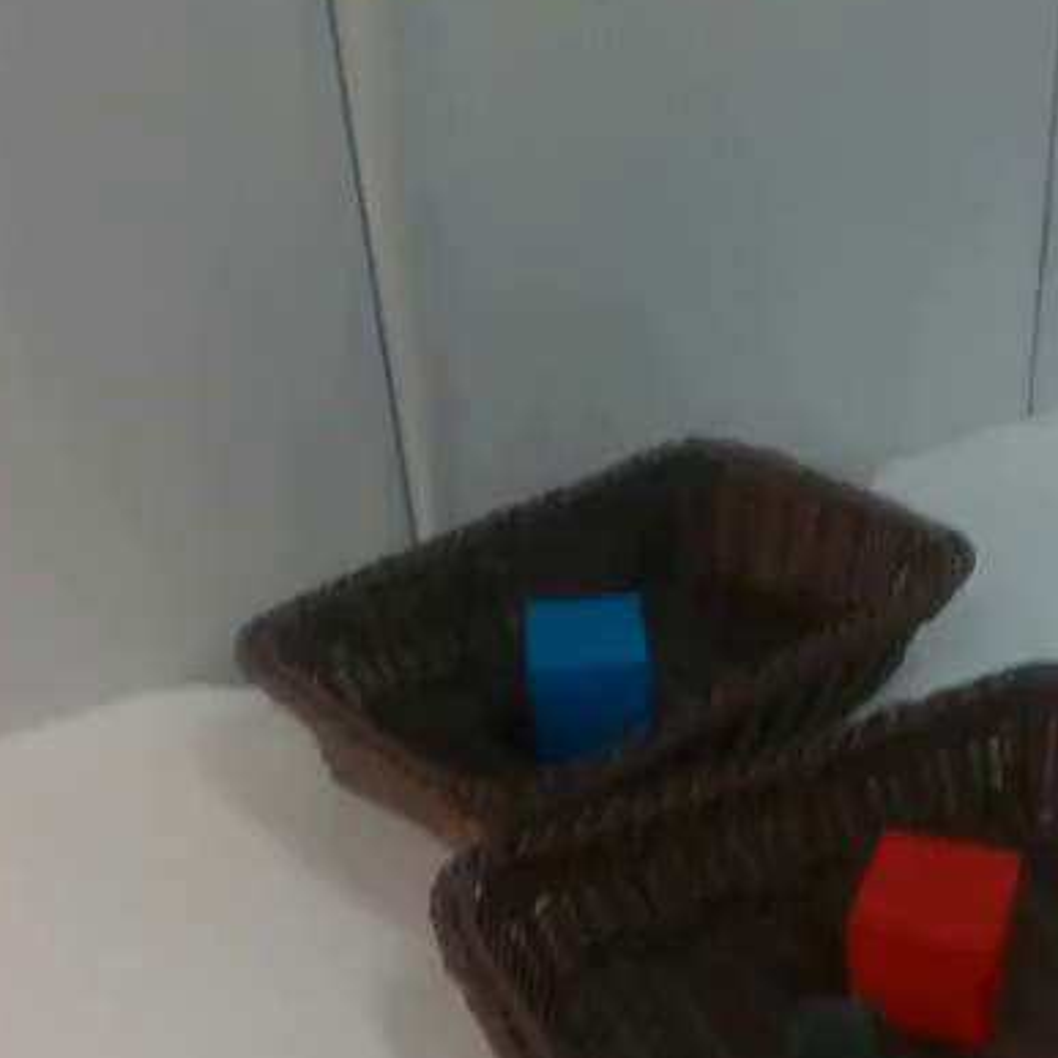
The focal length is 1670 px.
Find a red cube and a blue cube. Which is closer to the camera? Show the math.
Red cube: pixel (933, 917), depth ≈ 55.6 cm
Blue cube: pixel (586, 646), depth ≈ 68.6 cm
Compare the depths: 55.6 < 68.6
Closer: red cube
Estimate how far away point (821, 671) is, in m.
0.694
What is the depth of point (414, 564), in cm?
74.6
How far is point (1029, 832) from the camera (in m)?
0.668
